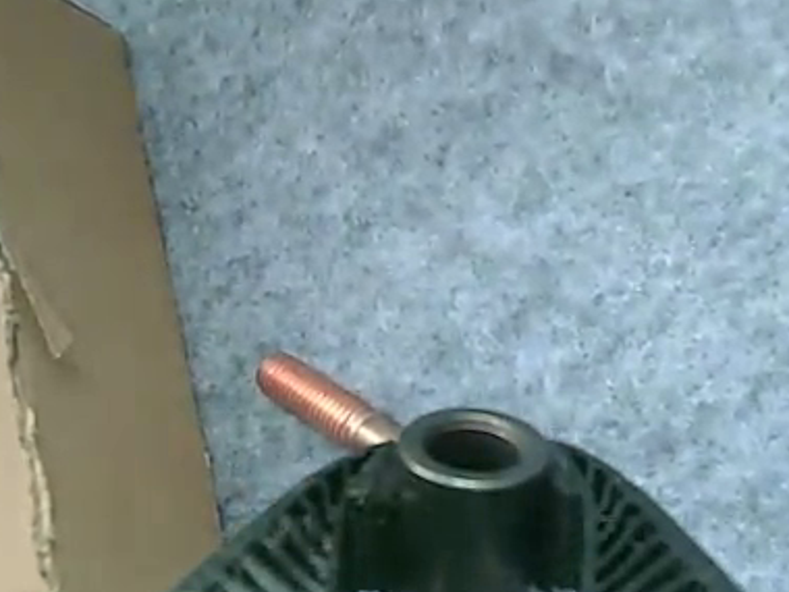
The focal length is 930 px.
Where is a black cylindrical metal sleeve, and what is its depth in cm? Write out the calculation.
Location: (480, 451)
Edges: (398, 554), (532, 573)
Size in the image = sqrt((532 - 398)**2 + (573 - 554)**2) = 135 px
True size ~ 1.6 cm
Depth = focal length * true size / size in the image = 930 * 1.6 / 135 = 11.0 cm
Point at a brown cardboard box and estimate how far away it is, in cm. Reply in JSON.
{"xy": [17, 104], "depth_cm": 18.7}
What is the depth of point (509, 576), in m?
0.11
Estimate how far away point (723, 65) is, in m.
0.17
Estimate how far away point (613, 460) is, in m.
0.17
